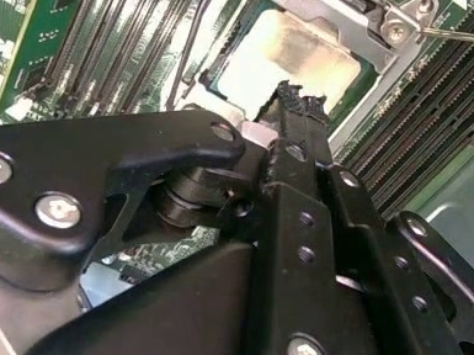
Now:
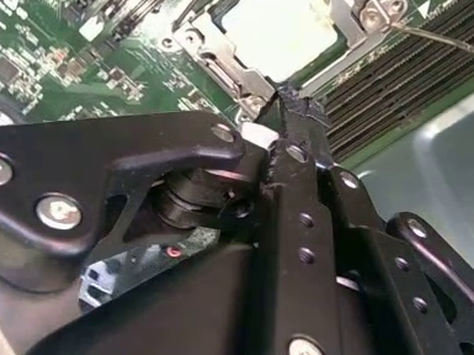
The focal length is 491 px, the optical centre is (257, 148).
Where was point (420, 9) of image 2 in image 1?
[456, 0]
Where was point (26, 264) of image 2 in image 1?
on the gripper
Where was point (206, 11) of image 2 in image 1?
[197, 81]
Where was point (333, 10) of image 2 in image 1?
[344, 36]
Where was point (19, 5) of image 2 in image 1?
hidden
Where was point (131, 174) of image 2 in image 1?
on the gripper
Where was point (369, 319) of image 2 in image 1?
on the gripper
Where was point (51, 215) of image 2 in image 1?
on the gripper
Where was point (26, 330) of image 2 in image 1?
on the gripper
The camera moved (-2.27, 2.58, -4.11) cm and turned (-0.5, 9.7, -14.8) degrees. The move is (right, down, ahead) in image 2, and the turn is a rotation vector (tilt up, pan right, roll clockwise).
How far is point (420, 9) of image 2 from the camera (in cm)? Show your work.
Same point in image 1: (456, 0)
Lens distortion: small
With the camera's turn undone = (456, 0) rotated by (0.5, -9.7, 14.8) degrees = (395, 46)
Shift in y = 46 − 9 = 37 px
Pixels from centre = 46 − 148 = -102 px
Depth = (focal length × move down − pixels from centre × move ahead) / shift = (491 × 2.58 − (-102) × (-4.11)) / 37 = (1266.78 − 419.22) / 37 = 847.56 / 37 = 22.9 cm
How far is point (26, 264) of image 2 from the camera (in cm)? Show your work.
Same point in image 1: it moves with the camera, so can't triangulate
Depth ≈ 6.5 cm
